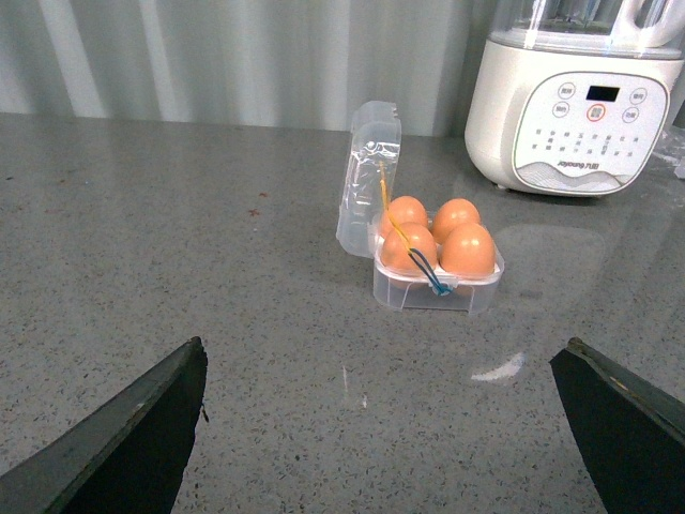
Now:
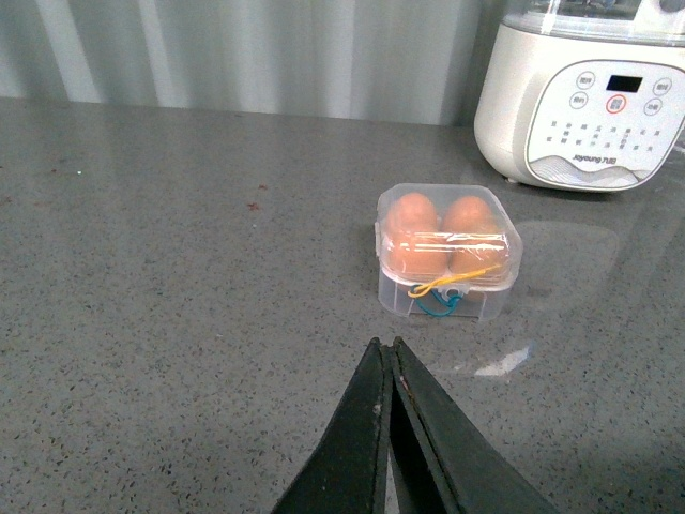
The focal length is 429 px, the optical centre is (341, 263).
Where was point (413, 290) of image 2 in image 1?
[405, 285]
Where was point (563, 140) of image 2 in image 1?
[548, 147]
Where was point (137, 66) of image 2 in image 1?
[141, 83]
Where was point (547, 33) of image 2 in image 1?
[530, 48]
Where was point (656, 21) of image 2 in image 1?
[631, 36]
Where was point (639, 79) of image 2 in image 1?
[616, 89]
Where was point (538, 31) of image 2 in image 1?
[522, 46]
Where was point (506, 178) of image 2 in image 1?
[496, 184]
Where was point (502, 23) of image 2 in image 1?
[488, 38]
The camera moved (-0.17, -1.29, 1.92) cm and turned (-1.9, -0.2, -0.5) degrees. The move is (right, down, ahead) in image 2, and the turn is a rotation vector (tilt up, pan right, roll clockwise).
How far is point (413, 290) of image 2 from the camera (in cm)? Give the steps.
In image 1: (405, 285)
Lens distortion: small
Corrected for the turn = (405, 285) rotated by (1.9, 0.2, 0.5) degrees = (406, 271)
Disparity in y = 271 - 290 = -19 px
Pixels from centre = 271 - 263 = 8 px
Depth = (focal length × move down - pixels from centre × move ahead) / disparity = (429 × (-1.29) - 8 × 1.92) / (-19) = (-553.41 - 15.36) / (-19) = -568.77 / (-19) = 29.9 cm
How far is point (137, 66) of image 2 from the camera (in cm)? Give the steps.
In image 1: (141, 83)
Lens distortion: small
Corrected for the turn = (141, 83) rotated by (1.9, 0.2, 0.5) degrees = (142, 65)
Disparity in x = 142 - 137 = 5 px, too small to triangulate
Depth ≈ 69.5 cm
